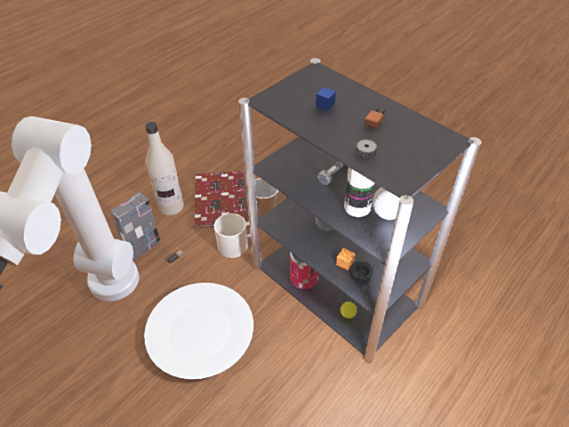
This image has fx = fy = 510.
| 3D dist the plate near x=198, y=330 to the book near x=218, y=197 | 45 cm |
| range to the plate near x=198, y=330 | 125 cm |
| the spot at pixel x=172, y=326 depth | 126 cm |
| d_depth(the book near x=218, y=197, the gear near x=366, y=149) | 68 cm |
